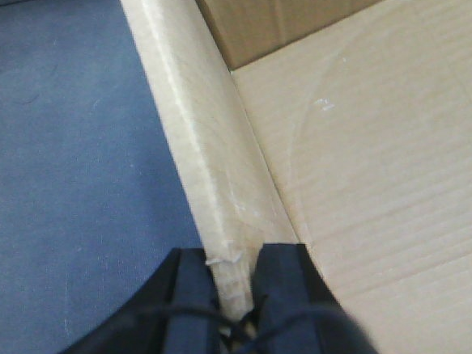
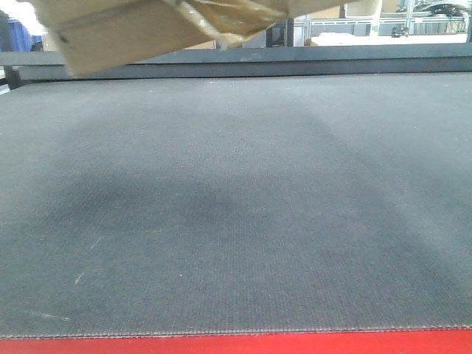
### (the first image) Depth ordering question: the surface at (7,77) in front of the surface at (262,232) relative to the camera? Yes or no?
no

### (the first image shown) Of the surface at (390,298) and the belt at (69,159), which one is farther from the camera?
the belt at (69,159)

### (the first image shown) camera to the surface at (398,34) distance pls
around 30.7 cm

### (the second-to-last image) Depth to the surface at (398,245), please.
around 26.7 cm

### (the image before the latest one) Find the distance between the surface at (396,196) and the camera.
around 27.6 cm

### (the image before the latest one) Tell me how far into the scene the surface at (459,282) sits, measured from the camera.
around 25.6 cm

